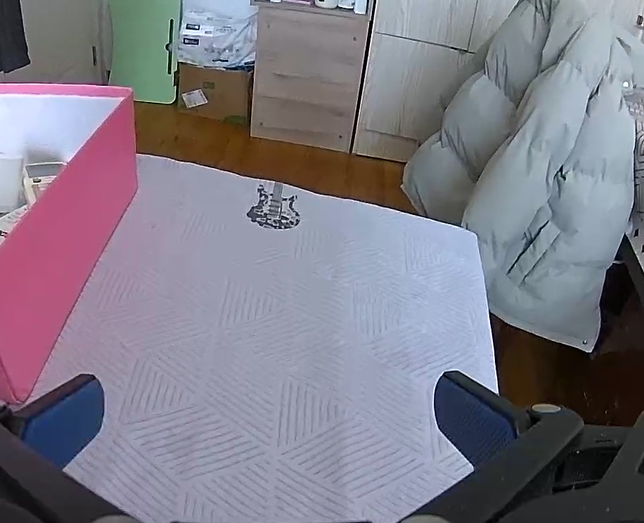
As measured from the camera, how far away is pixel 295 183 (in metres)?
2.046

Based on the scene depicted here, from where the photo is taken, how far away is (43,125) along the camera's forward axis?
0.468 m

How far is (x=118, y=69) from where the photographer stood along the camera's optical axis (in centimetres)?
243.5

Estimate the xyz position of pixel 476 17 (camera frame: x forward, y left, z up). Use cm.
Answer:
(186.0, -63.2, 95.9)

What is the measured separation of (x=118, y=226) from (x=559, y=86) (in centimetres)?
72.2

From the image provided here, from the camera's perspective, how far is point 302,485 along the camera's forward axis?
29.2cm

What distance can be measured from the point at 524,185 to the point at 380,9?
4.506 ft

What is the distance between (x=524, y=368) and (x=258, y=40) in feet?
5.355

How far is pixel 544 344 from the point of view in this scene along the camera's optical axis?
4.422 feet

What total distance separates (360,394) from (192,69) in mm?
2251

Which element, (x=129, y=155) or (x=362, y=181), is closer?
(x=129, y=155)

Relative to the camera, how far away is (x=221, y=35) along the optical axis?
7.094 feet

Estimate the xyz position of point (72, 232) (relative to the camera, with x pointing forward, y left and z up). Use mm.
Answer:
(354, 182, 22)

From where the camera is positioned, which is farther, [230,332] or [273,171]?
[273,171]

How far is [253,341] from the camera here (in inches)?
15.01

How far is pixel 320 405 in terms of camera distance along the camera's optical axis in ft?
1.124

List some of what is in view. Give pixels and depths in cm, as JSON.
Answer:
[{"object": "counter", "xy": [277, 308], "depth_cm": 41.1}, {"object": "puffy grey jacket", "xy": [537, 168], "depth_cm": 82.7}]

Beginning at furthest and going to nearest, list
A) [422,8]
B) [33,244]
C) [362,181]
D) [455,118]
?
1. [362,181]
2. [422,8]
3. [455,118]
4. [33,244]
